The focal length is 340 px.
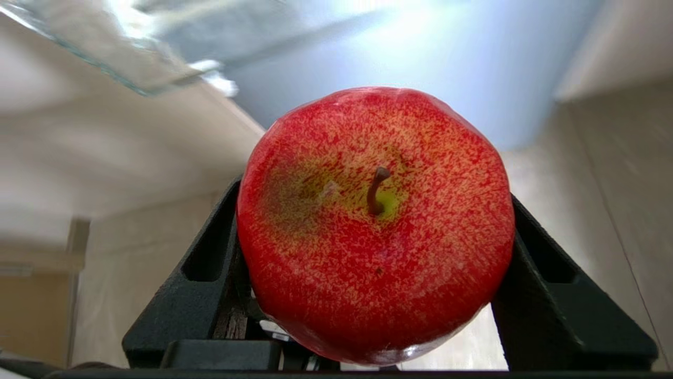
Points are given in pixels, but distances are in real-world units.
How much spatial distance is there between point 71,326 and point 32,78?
113.0 cm

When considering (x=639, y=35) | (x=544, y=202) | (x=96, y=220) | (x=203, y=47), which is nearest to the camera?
(x=203, y=47)

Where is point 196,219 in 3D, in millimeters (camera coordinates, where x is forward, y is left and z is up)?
(1273, 527, -106)

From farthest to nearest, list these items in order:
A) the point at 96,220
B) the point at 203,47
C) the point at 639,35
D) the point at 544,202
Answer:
the point at 96,220, the point at 544,202, the point at 639,35, the point at 203,47

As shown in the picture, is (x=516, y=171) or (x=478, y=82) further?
(x=516, y=171)

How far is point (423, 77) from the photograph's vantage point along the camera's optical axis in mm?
608

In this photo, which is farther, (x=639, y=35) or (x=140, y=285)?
(x=140, y=285)

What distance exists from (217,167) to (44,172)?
462 millimetres

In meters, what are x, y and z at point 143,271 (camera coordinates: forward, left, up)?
(1.283, 0.735, -0.307)

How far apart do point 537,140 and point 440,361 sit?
27.64 inches

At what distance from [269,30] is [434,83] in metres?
0.320

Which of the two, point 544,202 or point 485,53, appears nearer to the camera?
point 485,53

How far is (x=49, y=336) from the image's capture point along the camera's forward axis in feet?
4.142

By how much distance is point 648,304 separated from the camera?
823mm

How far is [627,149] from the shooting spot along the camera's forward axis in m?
0.942

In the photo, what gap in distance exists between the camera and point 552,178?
38.35 inches

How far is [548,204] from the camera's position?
95.6cm

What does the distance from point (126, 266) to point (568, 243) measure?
1513 mm

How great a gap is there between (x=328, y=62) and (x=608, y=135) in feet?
2.967

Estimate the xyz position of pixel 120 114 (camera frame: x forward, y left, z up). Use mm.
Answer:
(735, 472, 167)

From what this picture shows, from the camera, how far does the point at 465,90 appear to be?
2.184ft

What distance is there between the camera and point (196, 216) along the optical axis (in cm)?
128.3

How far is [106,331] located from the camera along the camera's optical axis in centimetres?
125.2
